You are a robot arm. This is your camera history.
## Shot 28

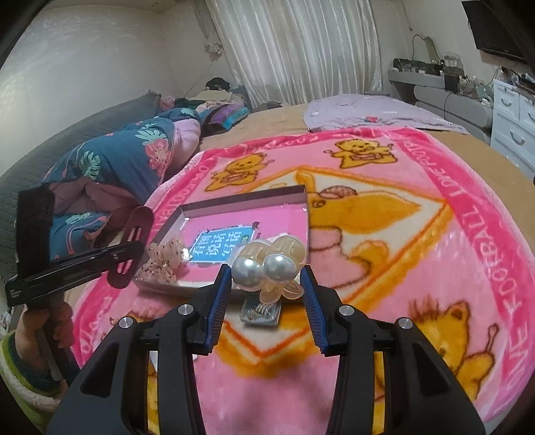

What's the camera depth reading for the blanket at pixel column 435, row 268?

approx. 20.5 cm

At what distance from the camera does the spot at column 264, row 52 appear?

approx. 199.3 cm

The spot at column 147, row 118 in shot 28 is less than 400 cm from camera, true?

yes

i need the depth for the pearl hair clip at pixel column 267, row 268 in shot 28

approx. 10.6 cm

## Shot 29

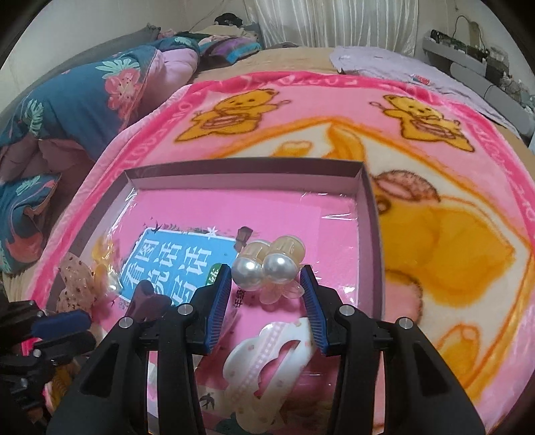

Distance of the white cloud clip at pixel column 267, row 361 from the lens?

approx. 8.8 cm

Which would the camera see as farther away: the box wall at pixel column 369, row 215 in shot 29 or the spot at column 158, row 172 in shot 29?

the spot at column 158, row 172 in shot 29

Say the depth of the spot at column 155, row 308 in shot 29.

approx. 12.5 cm

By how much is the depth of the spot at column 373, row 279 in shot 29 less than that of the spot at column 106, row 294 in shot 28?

22.2 cm

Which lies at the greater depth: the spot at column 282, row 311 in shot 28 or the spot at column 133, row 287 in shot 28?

the spot at column 133, row 287 in shot 28

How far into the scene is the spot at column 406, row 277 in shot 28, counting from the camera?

approx. 21.4 cm

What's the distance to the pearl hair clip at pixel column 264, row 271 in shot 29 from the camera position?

approx. 10.7 cm

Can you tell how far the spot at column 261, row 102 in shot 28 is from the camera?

approx. 247.5 cm

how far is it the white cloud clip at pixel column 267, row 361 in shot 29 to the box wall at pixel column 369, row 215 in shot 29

approx. 11.7 cm

